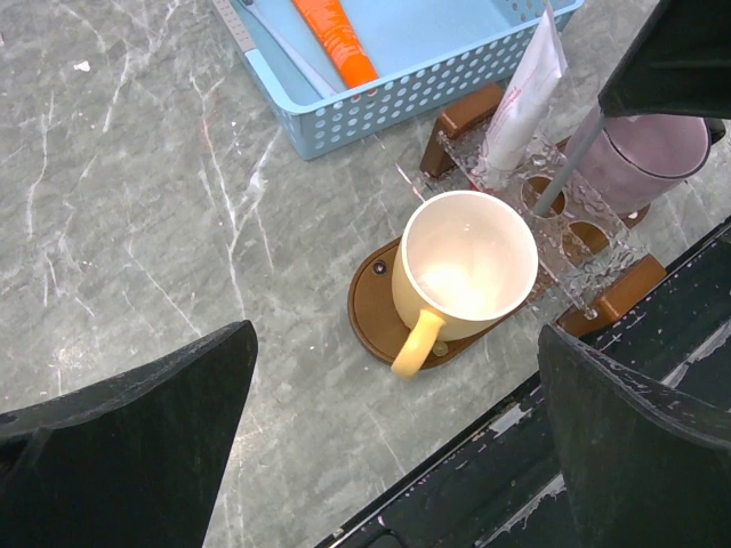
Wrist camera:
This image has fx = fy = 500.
How far must I push the gripper forward so the fingertips line up with the light-blue basket near (422, 46) in centimetres?
Answer: 40.6 cm.
The gripper tips — how far from the orange tube near (358, 65) in centimetres?
Answer: 35.4 cm.
how far forward must the claw go to be level with the mug near (465, 265)
Give it in centimetres.
Answer: 15.4 cm.
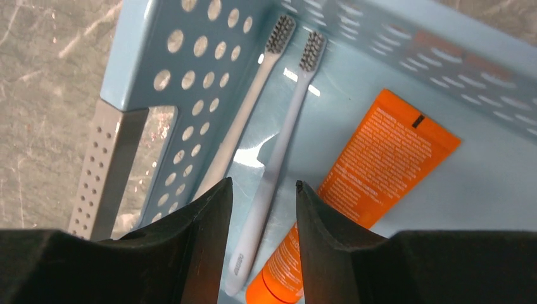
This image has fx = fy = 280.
How far must I push the gripper forward so the fingertips line up with the orange toothpaste tube near (399, 144) in centimetres?
Answer: 0.9 cm.
The gripper tips — how far from the light-blue basket near (388, 30) in centimetres?
Answer: 9.6 cm.
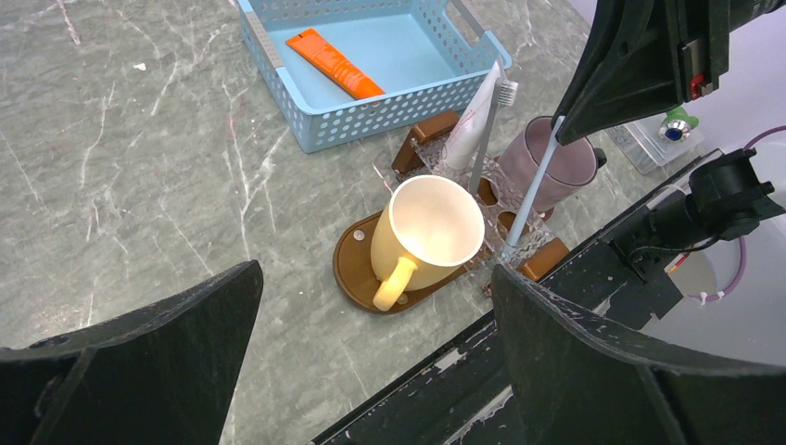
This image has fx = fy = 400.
How far must I push the gripper forward so the fingertips line up with the purple mug near (576, 159) in centimetres?
Answer: 26.2 cm.
The gripper tips — how far from the toothbrush near (503, 96) in centimetres?
Answer: 21.5 cm.
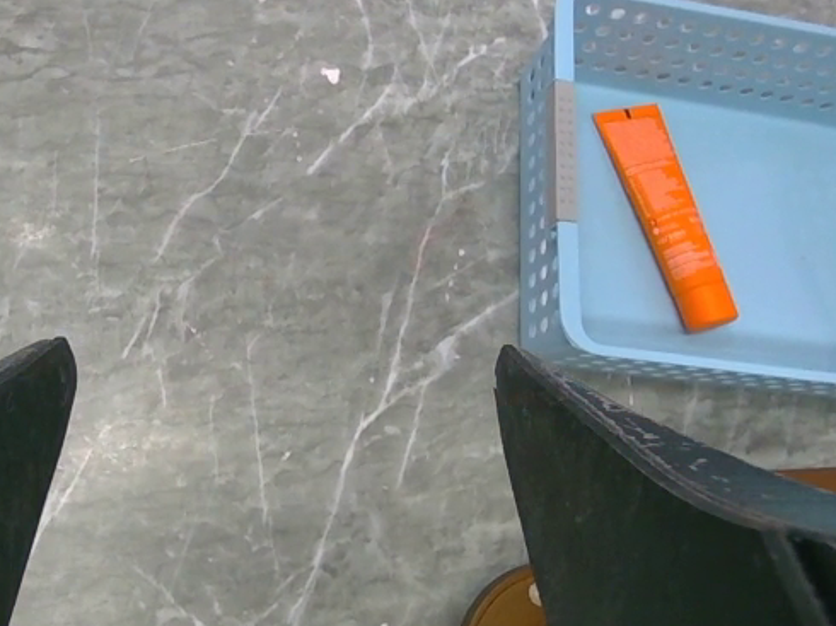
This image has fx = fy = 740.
How far must I push the gripper forward so the fingertips line up with the orange tube near (632, 128) in centimetres?
Answer: 29.0 cm.
